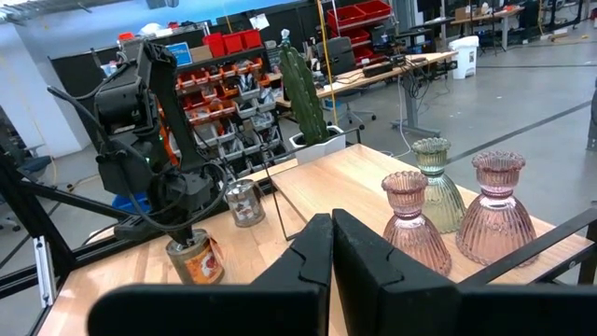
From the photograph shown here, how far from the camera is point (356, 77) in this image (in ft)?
8.558

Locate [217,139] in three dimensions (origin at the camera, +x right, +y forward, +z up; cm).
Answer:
(-62.6, 230.1, 23.0)

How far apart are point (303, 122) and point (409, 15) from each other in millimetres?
4464

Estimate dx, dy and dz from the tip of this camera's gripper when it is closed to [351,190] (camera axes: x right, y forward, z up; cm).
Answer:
(6.5, 34.6, -1.3)

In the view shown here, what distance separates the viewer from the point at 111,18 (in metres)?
4.225

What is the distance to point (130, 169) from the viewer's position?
0.384 m

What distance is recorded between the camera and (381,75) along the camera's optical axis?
8.073 ft

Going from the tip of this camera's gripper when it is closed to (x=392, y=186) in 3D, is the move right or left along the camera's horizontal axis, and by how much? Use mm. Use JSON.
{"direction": "right", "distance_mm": 68}

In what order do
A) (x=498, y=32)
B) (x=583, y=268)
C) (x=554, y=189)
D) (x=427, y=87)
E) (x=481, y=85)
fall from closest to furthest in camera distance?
(x=583, y=268) < (x=554, y=189) < (x=481, y=85) < (x=427, y=87) < (x=498, y=32)

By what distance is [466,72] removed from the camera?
425.8 cm

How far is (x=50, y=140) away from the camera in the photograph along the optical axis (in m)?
4.336

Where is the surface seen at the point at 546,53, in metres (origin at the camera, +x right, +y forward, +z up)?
(3.717, 4.569, 1.762)

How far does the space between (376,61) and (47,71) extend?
4.378 m

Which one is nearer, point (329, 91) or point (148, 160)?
point (148, 160)

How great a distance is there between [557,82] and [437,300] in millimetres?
4633

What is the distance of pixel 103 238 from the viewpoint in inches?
30.73

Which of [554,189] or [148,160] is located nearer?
[148,160]

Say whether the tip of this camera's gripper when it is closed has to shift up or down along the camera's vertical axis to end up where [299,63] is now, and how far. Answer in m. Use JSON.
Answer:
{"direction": "up", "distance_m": 0.249}

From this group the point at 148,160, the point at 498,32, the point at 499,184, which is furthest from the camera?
the point at 498,32

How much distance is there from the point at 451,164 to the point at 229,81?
6.022 ft

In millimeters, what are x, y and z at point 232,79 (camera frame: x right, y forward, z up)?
(-507, 2270, 673)

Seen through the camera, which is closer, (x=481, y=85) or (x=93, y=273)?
(x=93, y=273)

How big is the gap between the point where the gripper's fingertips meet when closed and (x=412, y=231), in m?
0.188

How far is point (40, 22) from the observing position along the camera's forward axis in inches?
157.98

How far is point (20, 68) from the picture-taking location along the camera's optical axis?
158.38 inches

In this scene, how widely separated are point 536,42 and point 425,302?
22.945 ft

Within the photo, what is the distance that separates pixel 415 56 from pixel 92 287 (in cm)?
287.5
